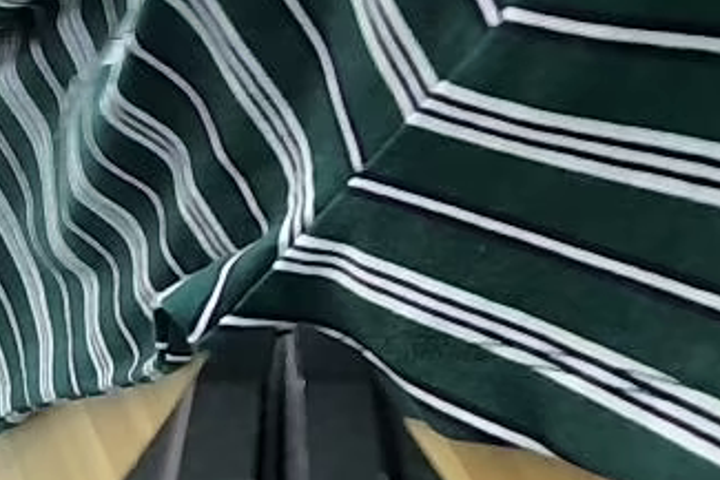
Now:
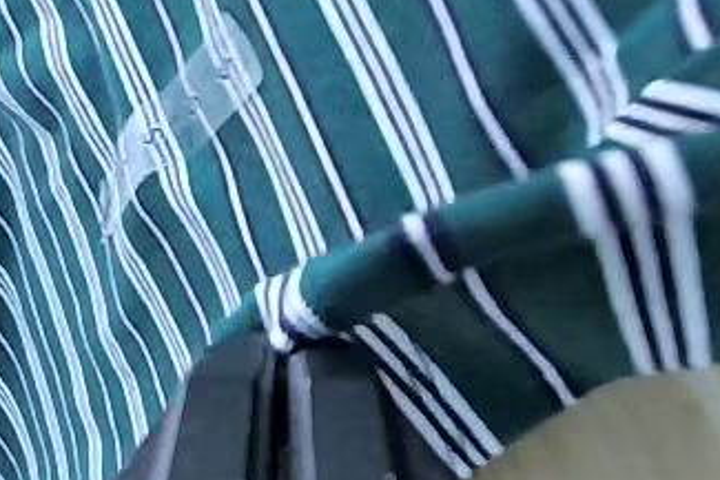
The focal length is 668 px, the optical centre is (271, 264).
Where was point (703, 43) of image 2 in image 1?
moved
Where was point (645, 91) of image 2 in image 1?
moved
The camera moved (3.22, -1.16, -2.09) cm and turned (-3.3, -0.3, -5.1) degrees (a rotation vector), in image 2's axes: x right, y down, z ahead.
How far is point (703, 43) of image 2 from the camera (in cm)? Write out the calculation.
In image 1: it moved, so can't triangulate
Estimated depth ≈ 9.0 cm
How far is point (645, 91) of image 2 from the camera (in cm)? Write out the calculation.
In image 1: it moved, so can't triangulate
Estimated depth ≈ 9.3 cm
